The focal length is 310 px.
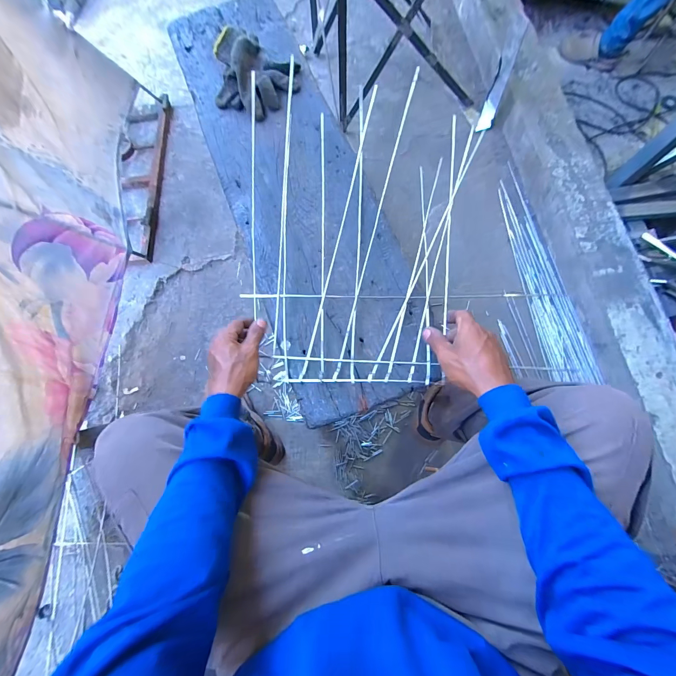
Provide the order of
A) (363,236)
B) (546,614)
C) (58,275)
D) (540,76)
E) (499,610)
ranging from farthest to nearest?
(540,76), (58,275), (363,236), (499,610), (546,614)

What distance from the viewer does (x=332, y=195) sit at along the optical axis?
0.557 m

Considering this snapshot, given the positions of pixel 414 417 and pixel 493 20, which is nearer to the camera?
pixel 414 417

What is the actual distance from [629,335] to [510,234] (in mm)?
416

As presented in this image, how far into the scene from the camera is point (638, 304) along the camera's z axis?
2.600 feet

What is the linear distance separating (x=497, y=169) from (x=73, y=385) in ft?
4.684

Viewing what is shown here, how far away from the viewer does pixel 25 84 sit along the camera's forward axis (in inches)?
34.31

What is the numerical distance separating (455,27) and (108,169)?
132.6cm

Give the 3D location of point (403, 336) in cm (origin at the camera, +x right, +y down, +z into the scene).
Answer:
(10.1, -0.2, 48.5)

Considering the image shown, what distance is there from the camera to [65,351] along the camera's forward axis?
83.5 cm

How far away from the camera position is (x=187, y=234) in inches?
41.07

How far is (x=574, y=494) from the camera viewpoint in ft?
0.941

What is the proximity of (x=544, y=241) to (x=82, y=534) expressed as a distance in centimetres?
152.7

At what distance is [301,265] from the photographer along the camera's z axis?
52.8cm

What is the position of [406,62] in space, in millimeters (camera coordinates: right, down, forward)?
(246, -992, 1128)

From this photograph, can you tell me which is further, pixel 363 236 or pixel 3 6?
pixel 3 6

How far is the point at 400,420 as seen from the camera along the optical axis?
32.87 inches

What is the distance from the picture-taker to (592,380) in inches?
32.85

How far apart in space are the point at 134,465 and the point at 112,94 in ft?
4.329

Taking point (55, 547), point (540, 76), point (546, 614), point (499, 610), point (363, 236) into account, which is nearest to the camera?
point (546, 614)

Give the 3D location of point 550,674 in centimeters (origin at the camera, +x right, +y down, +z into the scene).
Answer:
(21.6, 34.2, 31.9)

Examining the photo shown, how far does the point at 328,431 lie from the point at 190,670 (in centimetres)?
59.1

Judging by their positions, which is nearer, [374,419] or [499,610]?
[499,610]
